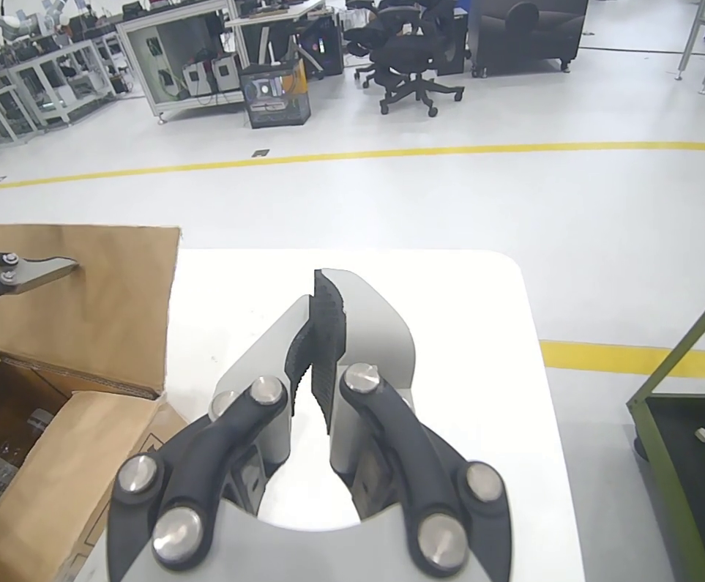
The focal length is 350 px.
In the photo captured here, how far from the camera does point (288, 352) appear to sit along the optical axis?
3.82 inches

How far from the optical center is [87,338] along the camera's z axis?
265 millimetres

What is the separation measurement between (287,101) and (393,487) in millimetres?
3072

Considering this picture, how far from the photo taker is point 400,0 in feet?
8.78

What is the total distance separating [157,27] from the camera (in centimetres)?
288.7

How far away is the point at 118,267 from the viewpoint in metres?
0.26

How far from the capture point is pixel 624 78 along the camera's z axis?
9.224 ft

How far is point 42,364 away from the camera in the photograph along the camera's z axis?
280 millimetres

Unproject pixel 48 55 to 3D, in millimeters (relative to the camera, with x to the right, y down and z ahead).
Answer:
(-3396, -2662, 3452)

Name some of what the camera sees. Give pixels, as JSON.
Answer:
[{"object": "green cart", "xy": [703, 400]}]

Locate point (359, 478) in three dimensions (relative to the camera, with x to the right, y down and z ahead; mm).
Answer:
(1, 47, 86)

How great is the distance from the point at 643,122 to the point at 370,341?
3.00 meters

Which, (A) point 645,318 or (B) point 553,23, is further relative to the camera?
(B) point 553,23

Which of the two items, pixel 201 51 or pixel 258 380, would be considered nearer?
pixel 258 380

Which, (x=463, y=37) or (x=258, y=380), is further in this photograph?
(x=463, y=37)

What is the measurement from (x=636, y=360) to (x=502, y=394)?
1015 mm

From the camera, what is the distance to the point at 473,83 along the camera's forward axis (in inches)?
118.81

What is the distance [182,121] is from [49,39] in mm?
2265
